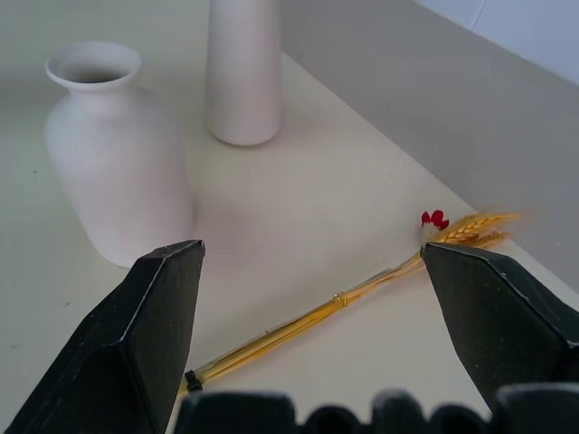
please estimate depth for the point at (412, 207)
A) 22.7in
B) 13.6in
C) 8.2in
B)
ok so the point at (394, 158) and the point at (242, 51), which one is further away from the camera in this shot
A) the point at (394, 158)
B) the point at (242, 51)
A)
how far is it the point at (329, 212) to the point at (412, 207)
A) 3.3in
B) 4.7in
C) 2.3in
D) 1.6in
A)
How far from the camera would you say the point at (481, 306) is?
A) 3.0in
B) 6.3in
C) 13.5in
A)
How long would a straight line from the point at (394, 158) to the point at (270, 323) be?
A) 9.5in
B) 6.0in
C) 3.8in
A)
